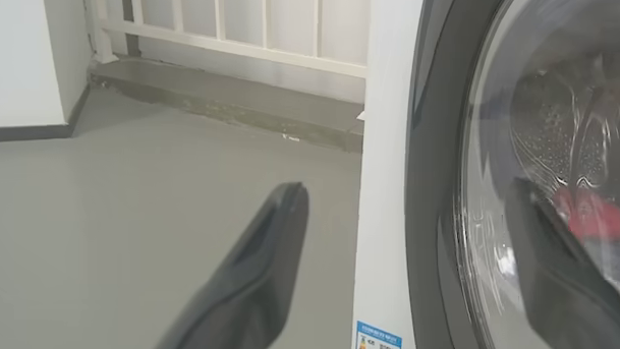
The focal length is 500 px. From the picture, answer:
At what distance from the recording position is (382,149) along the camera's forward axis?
0.568 m

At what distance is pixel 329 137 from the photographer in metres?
1.456

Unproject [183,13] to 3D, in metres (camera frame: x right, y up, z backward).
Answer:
(-0.399, 0.517, -1.664)

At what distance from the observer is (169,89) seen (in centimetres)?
166.8

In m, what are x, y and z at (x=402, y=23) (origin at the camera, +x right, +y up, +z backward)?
(0.094, 0.155, -0.499)

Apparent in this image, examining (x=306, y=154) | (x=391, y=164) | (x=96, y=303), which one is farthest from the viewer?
(x=306, y=154)

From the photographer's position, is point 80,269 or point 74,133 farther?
point 74,133

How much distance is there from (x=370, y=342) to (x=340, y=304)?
0.217m

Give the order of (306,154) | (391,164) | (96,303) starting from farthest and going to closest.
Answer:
(306,154)
(96,303)
(391,164)

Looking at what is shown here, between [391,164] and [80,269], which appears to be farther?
[80,269]

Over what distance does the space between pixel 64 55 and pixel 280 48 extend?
609 millimetres

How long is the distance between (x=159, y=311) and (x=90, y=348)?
11.4 centimetres

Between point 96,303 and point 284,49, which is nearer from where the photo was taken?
point 96,303

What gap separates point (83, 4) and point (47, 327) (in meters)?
1.156

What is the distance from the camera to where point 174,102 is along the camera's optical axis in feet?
5.541

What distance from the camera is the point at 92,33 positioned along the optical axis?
5.835 ft

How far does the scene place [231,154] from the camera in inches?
58.30

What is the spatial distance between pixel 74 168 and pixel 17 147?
0.255m

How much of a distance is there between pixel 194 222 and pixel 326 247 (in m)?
0.310

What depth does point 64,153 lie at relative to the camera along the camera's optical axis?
151.1cm

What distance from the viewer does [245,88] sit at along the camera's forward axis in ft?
5.442

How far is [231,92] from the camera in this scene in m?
1.631

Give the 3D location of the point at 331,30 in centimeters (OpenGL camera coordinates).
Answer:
(6.1, 41.7, -143.1)
